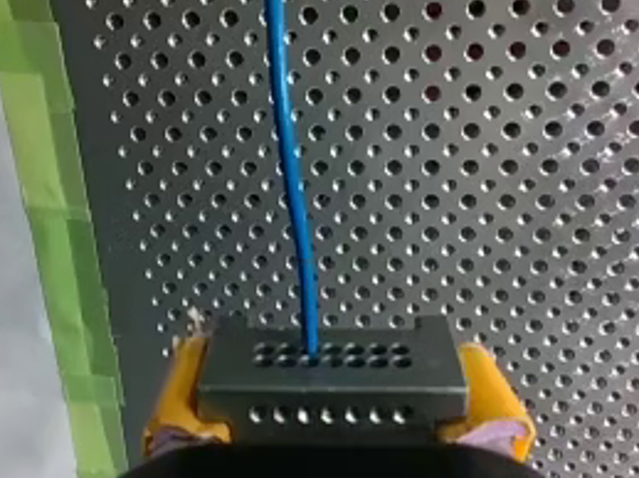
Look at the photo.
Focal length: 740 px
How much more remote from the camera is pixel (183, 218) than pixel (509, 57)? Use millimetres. 70 mm
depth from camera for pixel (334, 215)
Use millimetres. 421 mm
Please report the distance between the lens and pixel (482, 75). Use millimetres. 371 mm
